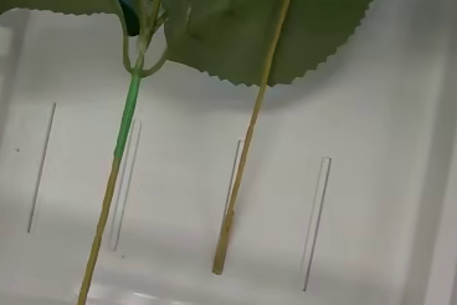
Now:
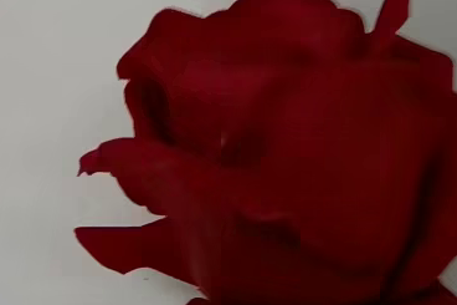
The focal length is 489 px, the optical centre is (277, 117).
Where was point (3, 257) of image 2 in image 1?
out of view
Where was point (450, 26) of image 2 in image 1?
out of view
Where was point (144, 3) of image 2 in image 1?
out of view
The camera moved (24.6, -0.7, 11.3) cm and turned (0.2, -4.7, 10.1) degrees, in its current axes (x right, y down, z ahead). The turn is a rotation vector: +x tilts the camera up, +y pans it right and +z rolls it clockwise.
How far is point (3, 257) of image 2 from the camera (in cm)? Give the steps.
Same point in image 1: out of view, so can't triangulate
Depth ≈ 14.7 cm
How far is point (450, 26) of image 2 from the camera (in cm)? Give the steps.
Same point in image 1: out of view, so can't triangulate
Depth ≈ 13.3 cm
